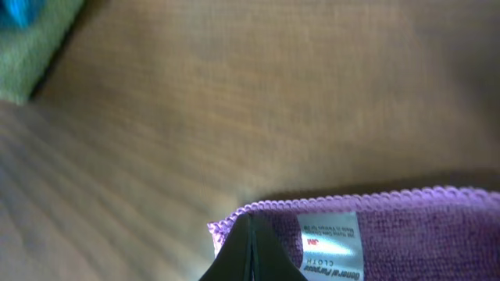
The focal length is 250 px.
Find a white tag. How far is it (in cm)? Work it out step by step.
Location: (332, 261)
Edge pixels: (303, 248), (361, 246)
Span in the image = √((361 - 303)² + (248 - 246)²) = 58 px
Physical span ≈ 2.0 cm
Depth = focal length · physical span / span in the image = 250 · 2.0 / 58 = 8.6 cm
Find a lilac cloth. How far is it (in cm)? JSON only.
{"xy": [430, 227], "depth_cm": 8.0}
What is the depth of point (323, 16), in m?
0.117
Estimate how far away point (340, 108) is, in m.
0.103
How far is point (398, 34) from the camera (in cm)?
10.2
